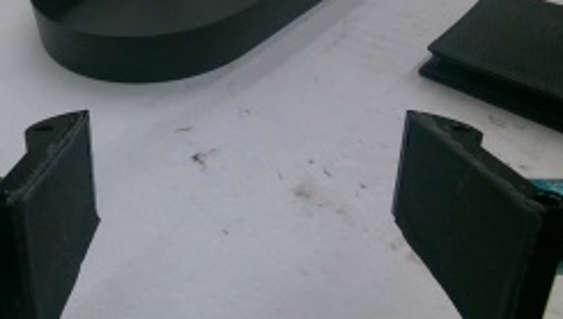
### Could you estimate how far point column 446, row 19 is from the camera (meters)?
0.328

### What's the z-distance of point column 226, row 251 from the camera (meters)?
0.195

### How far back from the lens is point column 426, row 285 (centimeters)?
19.1

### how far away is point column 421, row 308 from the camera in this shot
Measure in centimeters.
18.4

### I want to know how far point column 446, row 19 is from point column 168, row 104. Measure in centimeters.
18.6

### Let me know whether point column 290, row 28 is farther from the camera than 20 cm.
Yes

